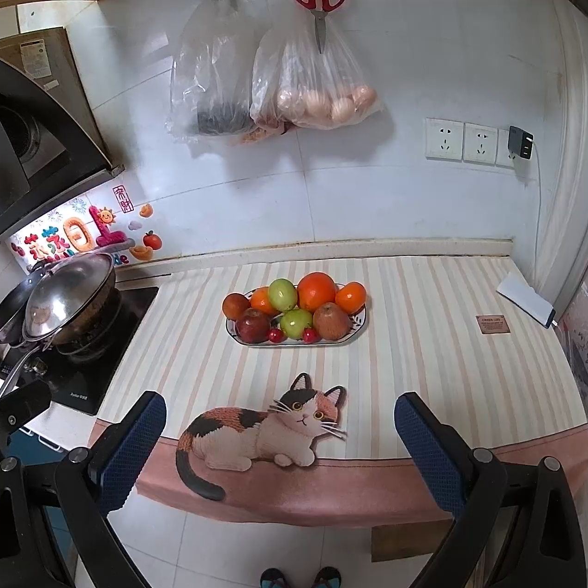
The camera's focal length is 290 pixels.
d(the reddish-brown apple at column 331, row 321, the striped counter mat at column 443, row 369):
22.0 cm
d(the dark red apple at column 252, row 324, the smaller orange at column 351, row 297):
18.4 cm
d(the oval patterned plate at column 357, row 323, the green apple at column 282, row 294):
14.9 cm
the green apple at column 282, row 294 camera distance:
51.5 cm
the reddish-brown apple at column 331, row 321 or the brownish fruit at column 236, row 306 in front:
the reddish-brown apple
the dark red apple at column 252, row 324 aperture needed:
6.6 cm
